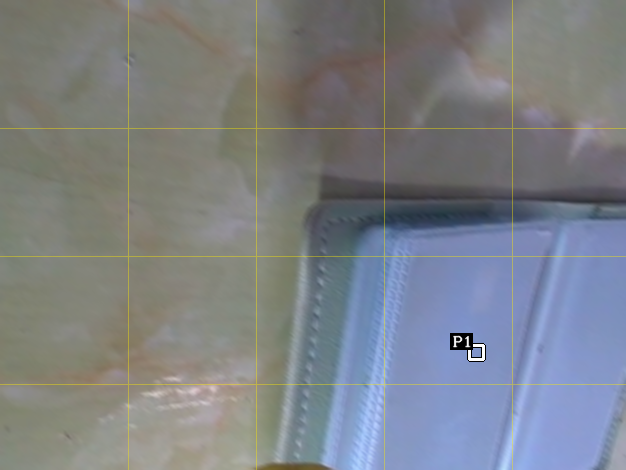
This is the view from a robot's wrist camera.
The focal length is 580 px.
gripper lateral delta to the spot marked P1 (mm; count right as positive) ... 45
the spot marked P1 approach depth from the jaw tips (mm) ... 48
